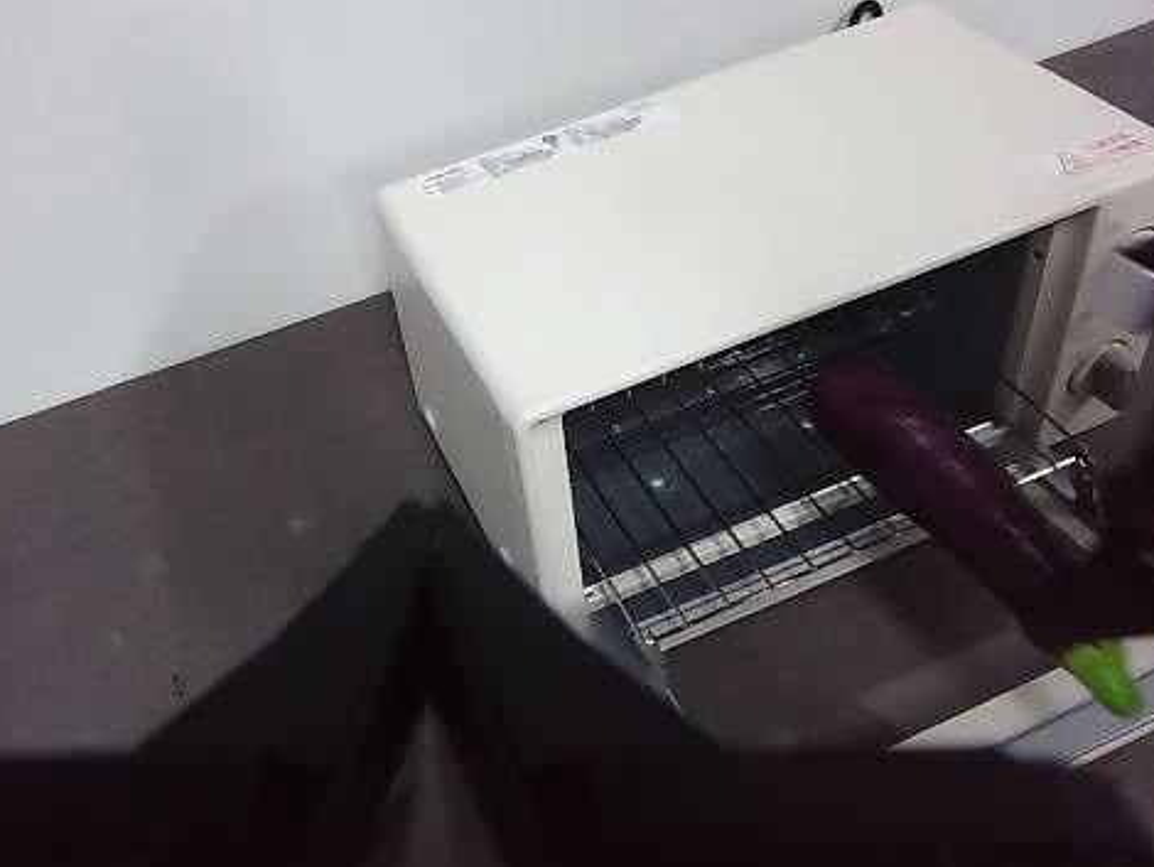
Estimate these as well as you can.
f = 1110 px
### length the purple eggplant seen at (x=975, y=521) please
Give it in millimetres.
139 mm

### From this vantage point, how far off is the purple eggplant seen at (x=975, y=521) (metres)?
0.475 m

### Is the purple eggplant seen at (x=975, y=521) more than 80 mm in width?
No

